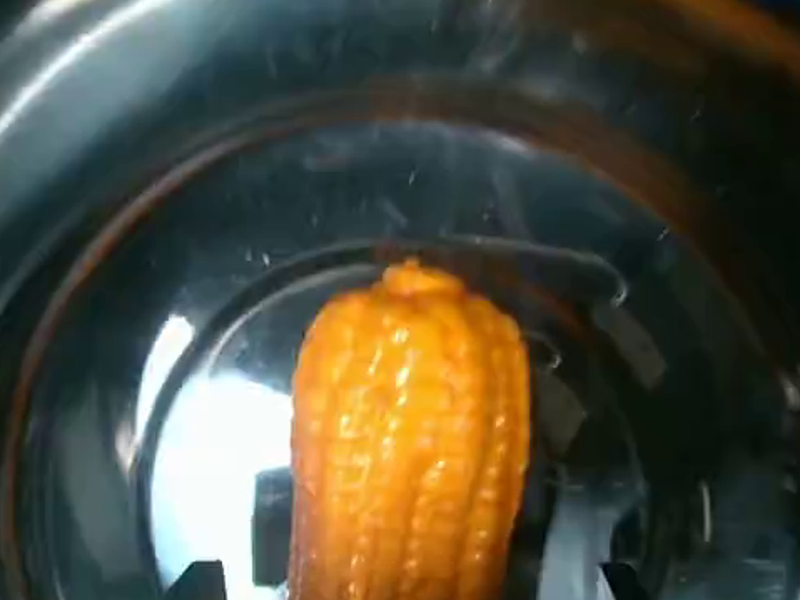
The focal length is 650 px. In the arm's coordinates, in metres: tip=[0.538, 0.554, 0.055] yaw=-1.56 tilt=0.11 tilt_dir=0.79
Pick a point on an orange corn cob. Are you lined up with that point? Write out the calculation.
Orange corn cob: pixel (403, 480)
Where the gripper would land: (416, 570)
Gap right in the image ~ 0.002 m
Gap up in the image ~ 0.029 m
Image right, in the arm's axes = (cos(yaw), sin(yaw)) = (cos(-1.56), sin(-1.56)) = (0.011, -1.000)
Image up, in the arm's axes = (-sin(yaw), cos(yaw)) = (1.000, 0.011)
Move = gap right * image right + gap up * image up = 0.002 * (0.011, -1.000) + 0.029 * (1.000, 0.011) = (0.029, -0.002) m
Target = tip + move = (0.538, 0.554) + (0.029, -0.002) = (0.567, 0.552) m
Length of the move = sqrt(0.029**2 + (-0.002)**2) = 0.029 m
Lined up (within 0.02 m)? 0.029 >= 0.02, so no
